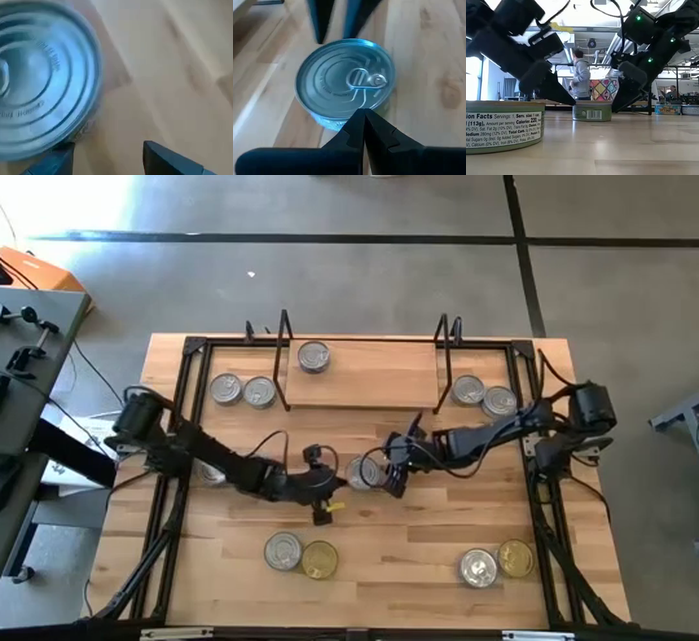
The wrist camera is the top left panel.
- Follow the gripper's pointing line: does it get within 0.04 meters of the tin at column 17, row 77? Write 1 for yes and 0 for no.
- 0
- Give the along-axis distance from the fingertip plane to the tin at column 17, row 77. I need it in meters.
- The tin at column 17, row 77 is 0.015 meters ahead.
